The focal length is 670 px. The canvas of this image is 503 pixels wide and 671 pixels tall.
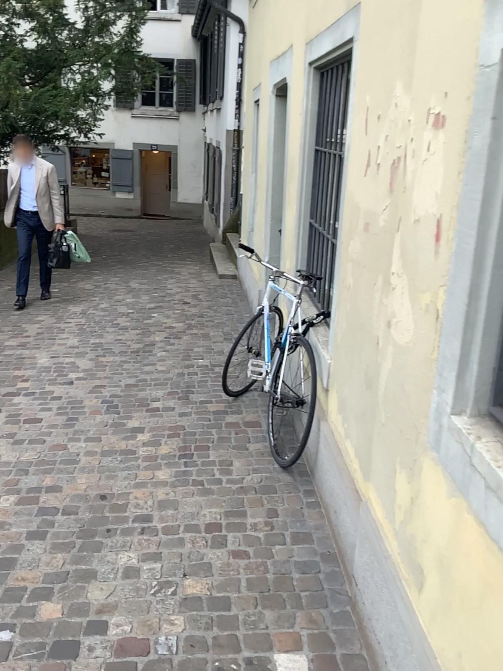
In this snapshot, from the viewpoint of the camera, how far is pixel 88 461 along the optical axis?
3.45m

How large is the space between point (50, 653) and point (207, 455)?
153 cm

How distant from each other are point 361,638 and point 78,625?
3.08 ft

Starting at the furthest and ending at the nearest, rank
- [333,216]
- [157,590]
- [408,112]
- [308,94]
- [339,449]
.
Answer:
[308,94] → [333,216] → [339,449] → [157,590] → [408,112]

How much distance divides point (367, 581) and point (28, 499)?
1.67 meters

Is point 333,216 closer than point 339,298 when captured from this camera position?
No

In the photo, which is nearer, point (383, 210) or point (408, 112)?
point (408, 112)

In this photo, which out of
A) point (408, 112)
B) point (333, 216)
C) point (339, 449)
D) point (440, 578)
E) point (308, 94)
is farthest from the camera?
point (308, 94)

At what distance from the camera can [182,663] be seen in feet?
6.87

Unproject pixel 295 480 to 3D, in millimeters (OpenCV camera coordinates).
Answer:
(218, 716, 3316)

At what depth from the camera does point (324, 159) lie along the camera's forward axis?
151 inches

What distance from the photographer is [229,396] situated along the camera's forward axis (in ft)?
14.5

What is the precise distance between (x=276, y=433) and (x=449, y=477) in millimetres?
2108

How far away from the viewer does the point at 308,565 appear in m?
2.60

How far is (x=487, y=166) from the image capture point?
1.43m

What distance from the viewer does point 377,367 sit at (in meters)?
2.20

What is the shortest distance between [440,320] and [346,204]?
4.10 feet

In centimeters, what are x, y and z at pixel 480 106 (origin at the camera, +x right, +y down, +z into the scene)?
(49, -49, 143)

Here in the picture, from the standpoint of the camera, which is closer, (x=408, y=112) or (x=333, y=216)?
(x=408, y=112)

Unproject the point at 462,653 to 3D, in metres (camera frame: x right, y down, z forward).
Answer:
(0.44, 0.67, 1.43)

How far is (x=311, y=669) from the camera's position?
6.84 ft

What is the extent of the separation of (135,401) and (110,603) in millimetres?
2026

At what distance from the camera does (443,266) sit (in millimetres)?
1564
